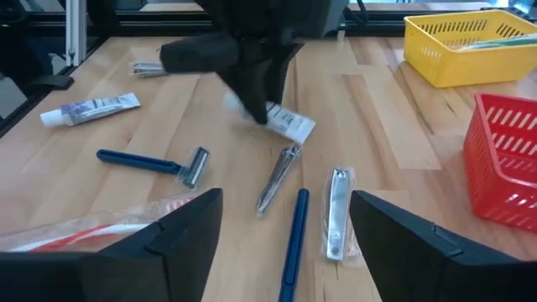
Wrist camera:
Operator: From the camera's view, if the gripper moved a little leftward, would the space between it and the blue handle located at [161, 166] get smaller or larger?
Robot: Smaller.
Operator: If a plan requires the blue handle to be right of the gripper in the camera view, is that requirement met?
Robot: No.
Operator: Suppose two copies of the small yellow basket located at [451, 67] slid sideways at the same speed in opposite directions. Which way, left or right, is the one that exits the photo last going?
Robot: Left.
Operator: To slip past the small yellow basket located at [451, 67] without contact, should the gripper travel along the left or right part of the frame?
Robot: Left.
